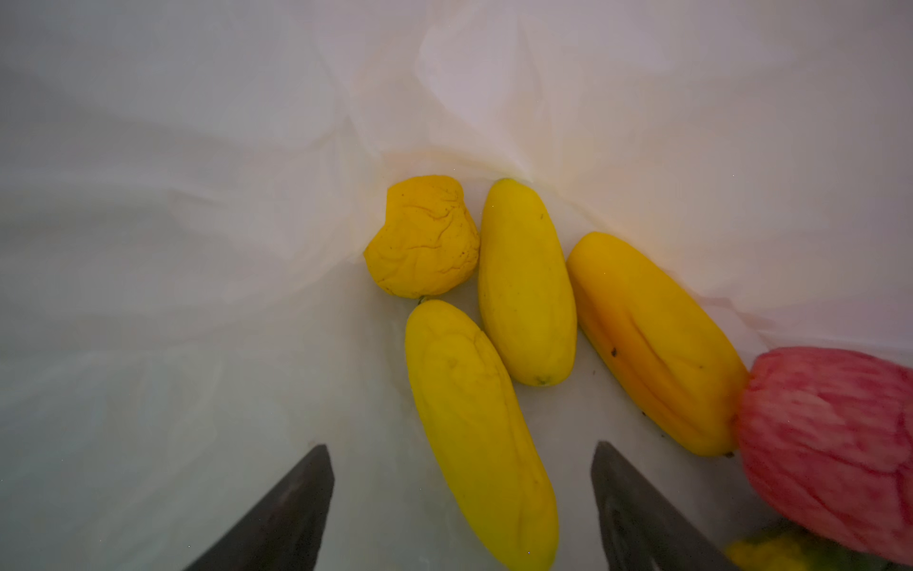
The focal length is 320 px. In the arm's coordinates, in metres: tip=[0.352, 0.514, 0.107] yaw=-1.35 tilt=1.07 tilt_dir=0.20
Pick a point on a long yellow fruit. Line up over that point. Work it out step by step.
Long yellow fruit: at (480, 425)
Going straight down, the gripper lands at: (454, 481)
Error right in the image ~ 0.010 m
Error up in the image ~ 0.019 m
Image right, in the arm's axes = (cos(yaw), sin(yaw)) = (cos(-1.35), sin(-1.35)) = (0.219, -0.976)
Image up, in the arm's axes = (-sin(yaw), cos(yaw)) = (0.976, 0.219)
Move = error right * image right + error up * image up = 0.010 * (0.219, -0.976) + 0.019 * (0.976, 0.219) = (0.021, -0.006) m
New position = tip + move = (0.352, 0.514) + (0.021, -0.006) = (0.373, 0.508) m
Distance to move = sqrt(0.021**2 + (-0.006)**2) = 0.022 m
Lined up before the move (within 0.02 m)? 0.022 >= 0.02, so no
